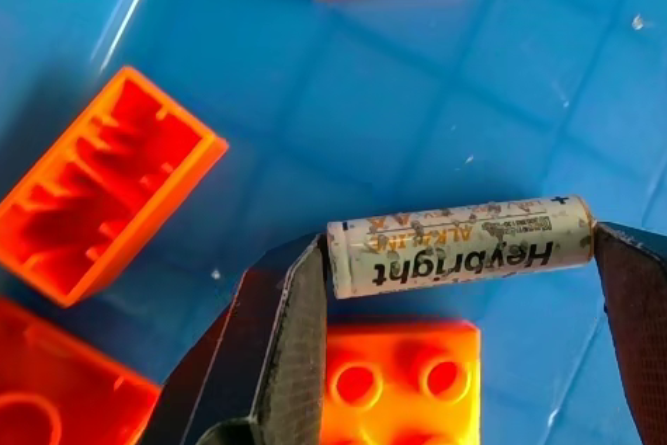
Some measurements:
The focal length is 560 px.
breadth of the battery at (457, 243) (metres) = 0.014
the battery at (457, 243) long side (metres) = 0.050
